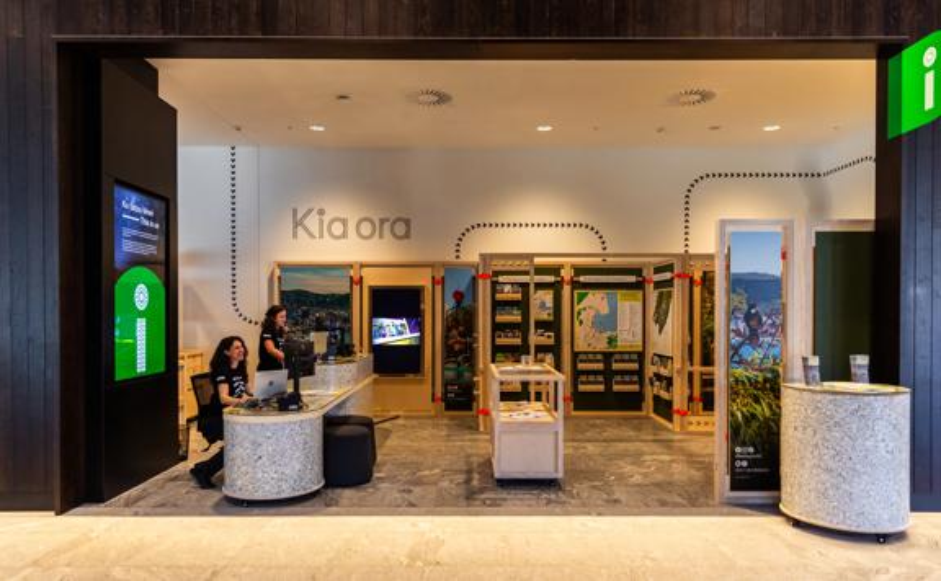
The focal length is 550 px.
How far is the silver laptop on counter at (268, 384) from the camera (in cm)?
441.4
